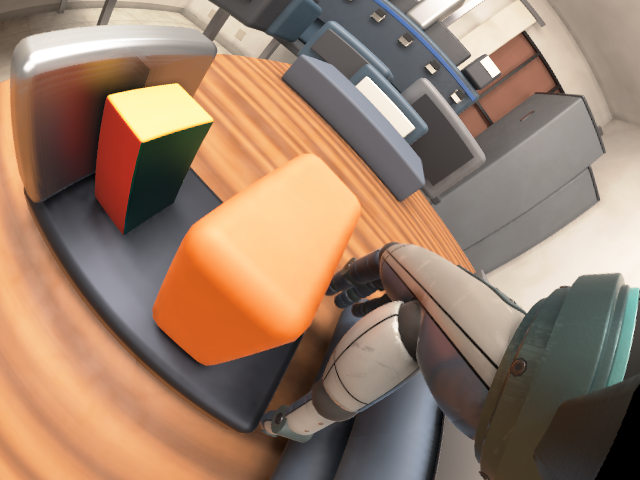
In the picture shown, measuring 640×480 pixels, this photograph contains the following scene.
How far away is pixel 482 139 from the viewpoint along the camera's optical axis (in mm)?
1744

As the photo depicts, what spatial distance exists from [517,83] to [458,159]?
193.3 centimetres

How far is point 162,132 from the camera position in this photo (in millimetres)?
91

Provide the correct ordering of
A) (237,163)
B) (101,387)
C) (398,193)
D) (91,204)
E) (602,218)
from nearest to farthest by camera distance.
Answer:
1. (101,387)
2. (91,204)
3. (237,163)
4. (398,193)
5. (602,218)

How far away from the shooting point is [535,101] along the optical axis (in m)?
1.34

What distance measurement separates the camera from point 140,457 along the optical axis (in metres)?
0.08

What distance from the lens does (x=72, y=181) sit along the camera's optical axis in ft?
0.34

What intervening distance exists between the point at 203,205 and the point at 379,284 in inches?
5.80

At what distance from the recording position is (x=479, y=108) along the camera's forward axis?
6.061ft

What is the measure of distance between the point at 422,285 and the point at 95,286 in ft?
0.54

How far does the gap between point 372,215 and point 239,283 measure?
1.393 feet

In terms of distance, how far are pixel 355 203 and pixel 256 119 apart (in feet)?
1.03

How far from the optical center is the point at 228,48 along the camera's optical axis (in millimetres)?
2206

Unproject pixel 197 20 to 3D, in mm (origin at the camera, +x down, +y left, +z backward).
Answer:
(-2775, 1548, -2050)

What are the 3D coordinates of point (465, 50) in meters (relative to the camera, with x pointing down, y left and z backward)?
(-1.205, -0.925, -1.090)

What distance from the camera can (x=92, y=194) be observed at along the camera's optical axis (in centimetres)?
12.0

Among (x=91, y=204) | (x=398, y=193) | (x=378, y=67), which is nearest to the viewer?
(x=91, y=204)

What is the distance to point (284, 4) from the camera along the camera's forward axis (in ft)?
2.36

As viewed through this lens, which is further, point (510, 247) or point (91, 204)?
point (510, 247)

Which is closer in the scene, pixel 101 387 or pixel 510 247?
pixel 101 387

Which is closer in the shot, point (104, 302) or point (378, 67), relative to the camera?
point (104, 302)

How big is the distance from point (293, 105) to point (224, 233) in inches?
20.70

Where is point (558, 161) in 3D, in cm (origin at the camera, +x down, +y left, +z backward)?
(-53.7, -163.1, -111.1)
